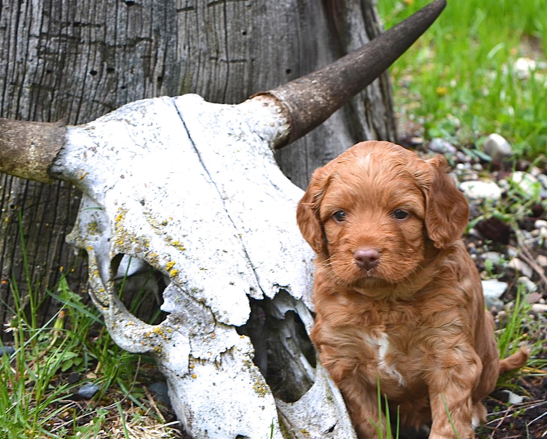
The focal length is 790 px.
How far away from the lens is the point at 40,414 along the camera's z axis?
3.62 m

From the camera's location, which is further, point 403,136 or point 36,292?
point 403,136

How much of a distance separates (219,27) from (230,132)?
741 mm

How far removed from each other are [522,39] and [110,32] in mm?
5273

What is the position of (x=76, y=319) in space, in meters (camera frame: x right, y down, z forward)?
(-1.00, 0.50, 4.03)

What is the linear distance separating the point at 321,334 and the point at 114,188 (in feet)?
3.73

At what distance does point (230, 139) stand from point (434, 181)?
1097mm

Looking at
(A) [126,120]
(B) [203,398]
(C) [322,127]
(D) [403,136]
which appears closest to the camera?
(B) [203,398]

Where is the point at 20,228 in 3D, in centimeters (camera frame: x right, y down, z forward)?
(-129, 5, 405)

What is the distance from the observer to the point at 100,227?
371cm

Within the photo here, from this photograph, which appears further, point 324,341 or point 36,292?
point 36,292

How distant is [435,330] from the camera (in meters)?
3.22

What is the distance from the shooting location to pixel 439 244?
3.12 meters

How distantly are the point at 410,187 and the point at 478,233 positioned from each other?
94.4 inches

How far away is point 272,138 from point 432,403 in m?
1.52

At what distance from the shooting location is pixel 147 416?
3.67 m

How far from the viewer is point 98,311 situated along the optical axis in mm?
4093

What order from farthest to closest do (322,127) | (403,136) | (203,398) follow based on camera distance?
(403,136) → (322,127) → (203,398)

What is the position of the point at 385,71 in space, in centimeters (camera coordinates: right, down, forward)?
(74, -98, 523)

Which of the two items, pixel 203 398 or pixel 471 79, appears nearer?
pixel 203 398

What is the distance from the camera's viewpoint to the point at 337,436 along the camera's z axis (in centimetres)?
316

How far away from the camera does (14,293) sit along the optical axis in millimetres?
4020

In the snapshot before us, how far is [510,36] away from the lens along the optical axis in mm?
7847
